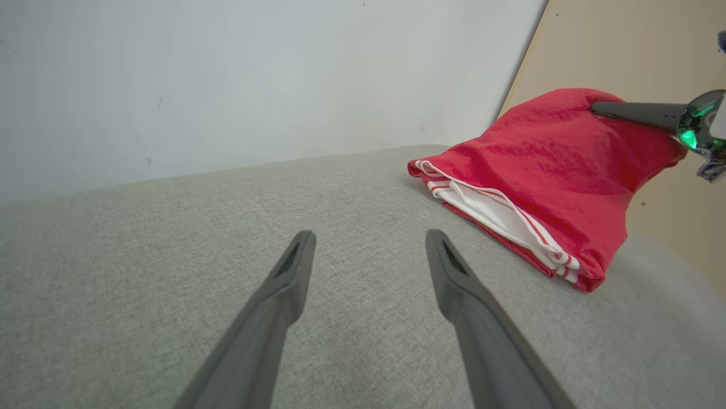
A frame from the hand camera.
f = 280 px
Between point [161, 363] and point [253, 221], the one that comes first in depth is point [161, 363].
Measured from the camera, point [60, 295] is 144 mm away.
Relative to the camera, point [59, 388] sits at a depth of 103 mm.
Looking through the camera, point [185, 330] is about 136 mm away.
The camera is separated from point [213, 297] by 157 mm.
From the lens, point [431, 374] is about 139 mm away.
